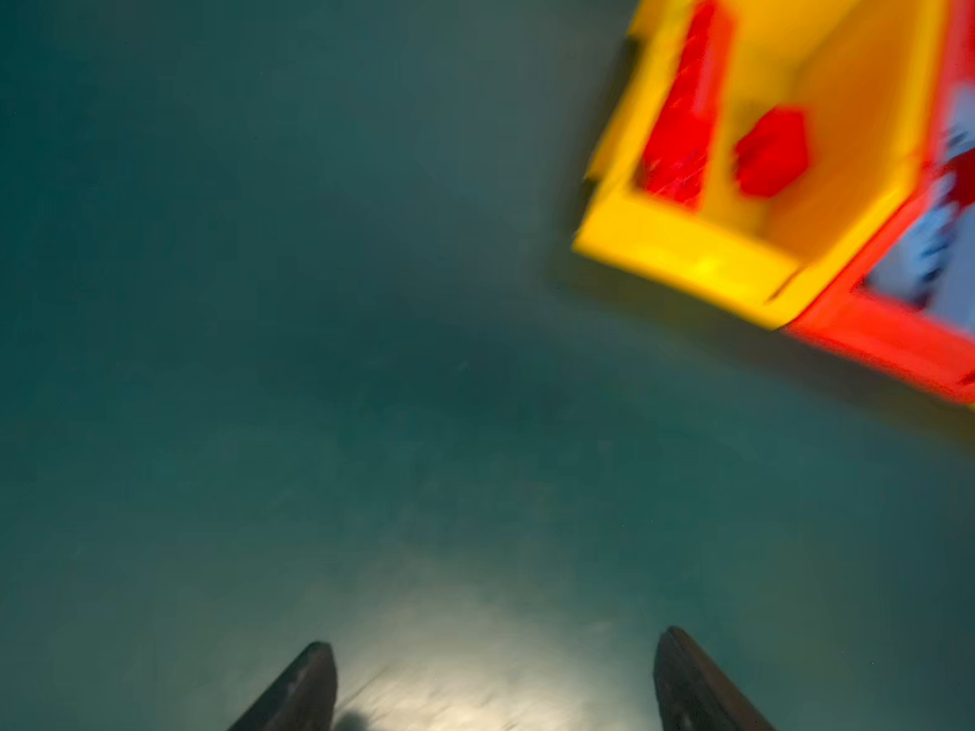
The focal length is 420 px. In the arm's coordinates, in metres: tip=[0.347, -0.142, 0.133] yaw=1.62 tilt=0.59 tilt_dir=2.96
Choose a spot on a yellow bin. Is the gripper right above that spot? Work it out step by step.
Yellow bin: at (842, 58)
Where the gripper would land: (448, 537)
Gap right in the picture: about 0.203 m
Gap up in the picture: about 0.234 m
Picture right, in the arm's axes = (cos(yaw), sin(yaw)) = (cos(1.62), sin(1.62)) = (-0.049, 0.999)
Picture up, in the arm's axes = (-sin(yaw), cos(yaw)) = (-0.999, -0.049)
Move = gap right * picture right + gap up * picture up = 0.203 * (-0.049, 0.999) + 0.234 * (-0.999, -0.049) = (-0.244, 0.191) m
New position = tip + move = (0.347, -0.142) + (-0.244, 0.191) = (0.103, 0.049) m
Distance to move = sqrt((-0.244)^2 + 0.191^2) = 0.310 m
Lined up (within 0.02 m)? 0.310 >= 0.02, so no
